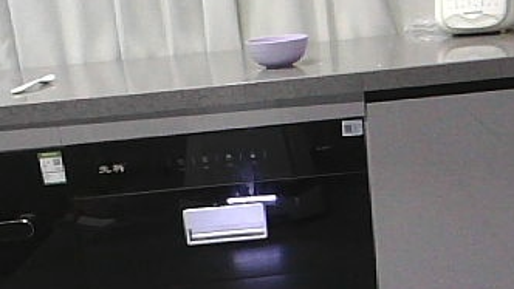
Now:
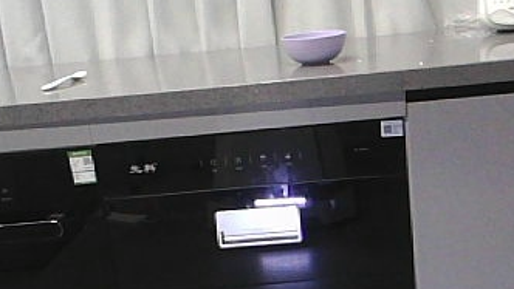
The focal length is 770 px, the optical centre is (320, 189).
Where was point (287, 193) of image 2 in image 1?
[253, 191]
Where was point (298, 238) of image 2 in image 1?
[263, 235]
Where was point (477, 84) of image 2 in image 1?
[432, 85]
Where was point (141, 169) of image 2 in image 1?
[110, 169]
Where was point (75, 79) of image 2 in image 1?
[43, 83]
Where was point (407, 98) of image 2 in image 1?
[367, 98]
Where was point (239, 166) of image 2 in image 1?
[205, 165]
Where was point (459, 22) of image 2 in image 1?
[417, 26]
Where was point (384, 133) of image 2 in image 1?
[345, 132]
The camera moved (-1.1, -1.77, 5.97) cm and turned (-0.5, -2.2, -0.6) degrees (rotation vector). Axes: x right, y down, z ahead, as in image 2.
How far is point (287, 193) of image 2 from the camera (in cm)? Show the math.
Match in image 1: (253, 191)
Lens distortion: small
Without the rotation = (253, 191) rotated by (0.5, 2.2, 0.6) degrees = (283, 184)
Shift in y = 184 - 193 = -9 px, too small to triangulate
Depth by eye ≈ 145.3 cm
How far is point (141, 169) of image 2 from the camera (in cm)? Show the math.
Match in image 1: (110, 169)
Lens distortion: small
Without the rotation = (110, 169) rotated by (0.5, 2.2, 0.6) degrees = (142, 160)
Shift in y = 160 - 169 = -9 px, too small to triangulate
Depth by eye ≈ 144.5 cm
